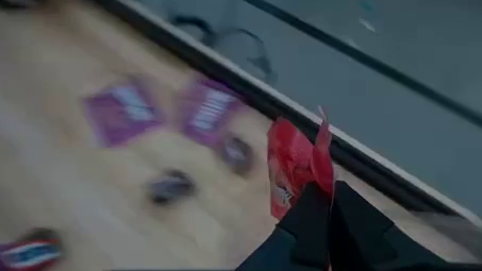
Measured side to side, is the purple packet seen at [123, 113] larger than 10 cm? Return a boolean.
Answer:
false
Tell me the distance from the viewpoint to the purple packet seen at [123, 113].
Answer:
40.8 cm
